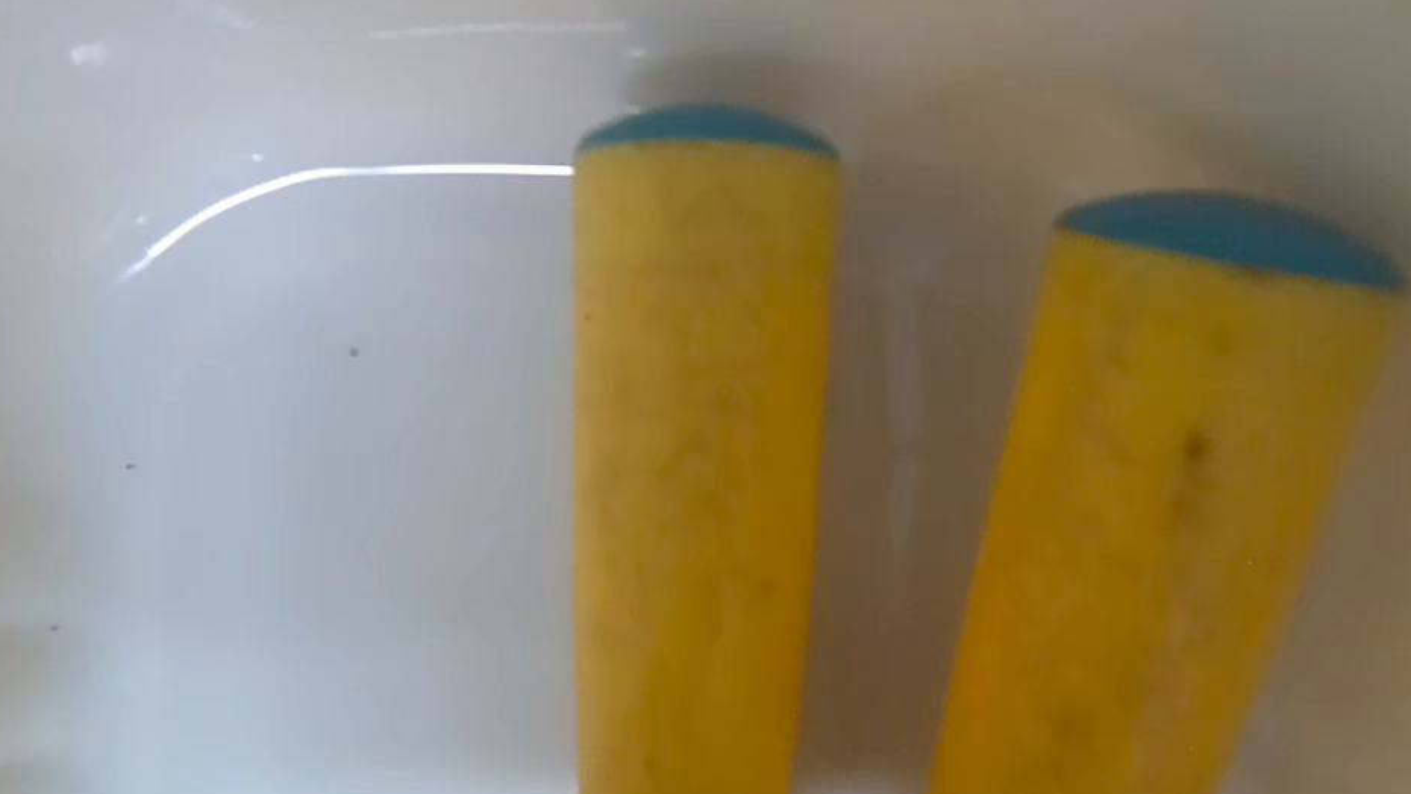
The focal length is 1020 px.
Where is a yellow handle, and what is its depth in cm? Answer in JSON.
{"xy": [700, 190], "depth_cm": 8.2}
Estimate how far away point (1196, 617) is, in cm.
8.2
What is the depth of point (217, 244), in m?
0.113
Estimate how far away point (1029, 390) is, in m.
0.088
